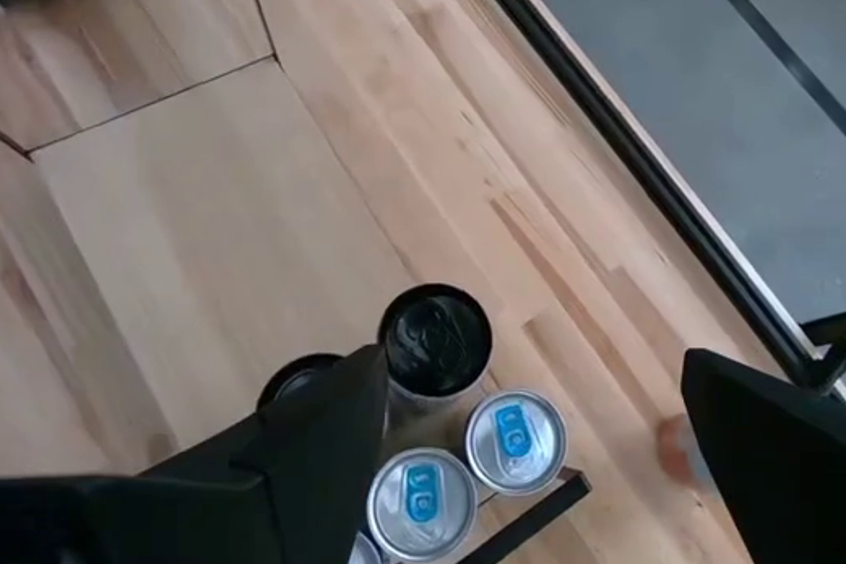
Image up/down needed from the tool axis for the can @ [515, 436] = Down
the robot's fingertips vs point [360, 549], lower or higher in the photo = Higher
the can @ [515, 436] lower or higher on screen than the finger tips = Lower
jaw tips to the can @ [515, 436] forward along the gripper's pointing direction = 122 millimetres
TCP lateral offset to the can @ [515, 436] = Left by 2 millimetres
